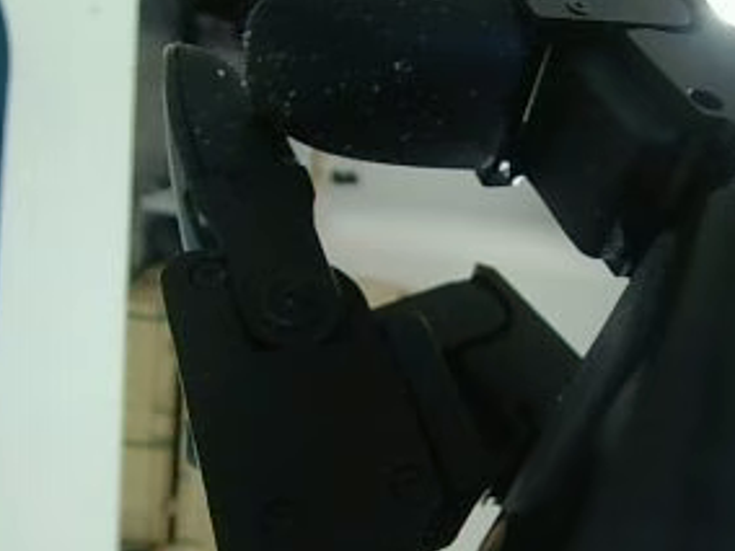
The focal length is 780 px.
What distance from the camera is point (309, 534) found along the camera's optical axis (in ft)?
0.241

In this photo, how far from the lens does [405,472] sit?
77 millimetres

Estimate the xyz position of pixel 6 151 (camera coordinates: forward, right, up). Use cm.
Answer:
(40.4, -17.0, 5.7)

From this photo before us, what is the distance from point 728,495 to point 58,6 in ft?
1.562

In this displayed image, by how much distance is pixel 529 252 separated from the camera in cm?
422.9

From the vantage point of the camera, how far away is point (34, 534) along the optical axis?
19.32 inches

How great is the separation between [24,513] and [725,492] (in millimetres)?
494

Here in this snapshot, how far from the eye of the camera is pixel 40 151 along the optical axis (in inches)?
17.71

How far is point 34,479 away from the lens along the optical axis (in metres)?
0.483

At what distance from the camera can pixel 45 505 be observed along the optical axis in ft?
1.666

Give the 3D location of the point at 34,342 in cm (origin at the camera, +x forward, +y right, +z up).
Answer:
(46.3, -18.5, -3.9)

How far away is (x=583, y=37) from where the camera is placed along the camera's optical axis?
10.3 centimetres

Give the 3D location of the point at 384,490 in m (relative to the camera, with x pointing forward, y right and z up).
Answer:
(0.076, 0.002, -0.021)

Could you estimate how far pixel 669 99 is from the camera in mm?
92
